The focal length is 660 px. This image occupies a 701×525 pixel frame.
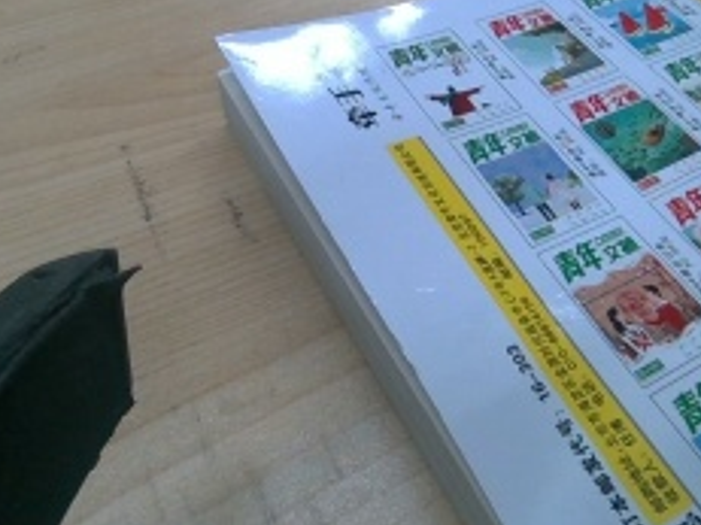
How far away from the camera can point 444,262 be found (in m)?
0.139

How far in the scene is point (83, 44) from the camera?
212mm

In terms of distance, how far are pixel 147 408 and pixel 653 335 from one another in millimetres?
108

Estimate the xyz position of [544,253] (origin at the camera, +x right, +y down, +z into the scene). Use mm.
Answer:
(42, -2, 143)

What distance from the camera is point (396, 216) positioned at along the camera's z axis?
0.144 m

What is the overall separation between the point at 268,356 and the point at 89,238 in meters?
0.059

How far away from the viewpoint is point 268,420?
0.144 metres

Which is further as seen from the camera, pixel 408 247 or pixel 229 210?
pixel 229 210

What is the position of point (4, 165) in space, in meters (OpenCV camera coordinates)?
(-0.097, -0.027, 0.184)

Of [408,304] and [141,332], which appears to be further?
[141,332]

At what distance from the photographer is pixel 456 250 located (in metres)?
0.141

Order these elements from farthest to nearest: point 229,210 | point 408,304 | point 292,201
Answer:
point 229,210
point 292,201
point 408,304

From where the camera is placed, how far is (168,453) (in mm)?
140

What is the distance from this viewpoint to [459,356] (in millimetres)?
128

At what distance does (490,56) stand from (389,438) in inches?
4.10

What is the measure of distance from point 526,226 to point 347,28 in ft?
0.248

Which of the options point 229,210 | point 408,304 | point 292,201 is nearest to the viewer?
point 408,304

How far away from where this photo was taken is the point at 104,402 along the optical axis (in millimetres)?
87

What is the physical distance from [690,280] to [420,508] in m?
0.075

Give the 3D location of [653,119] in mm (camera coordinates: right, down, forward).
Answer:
(78, -37, 167)

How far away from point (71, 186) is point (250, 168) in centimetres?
4.9

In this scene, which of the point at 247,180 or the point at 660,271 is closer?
the point at 660,271

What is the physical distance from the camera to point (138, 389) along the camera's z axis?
5.81 inches
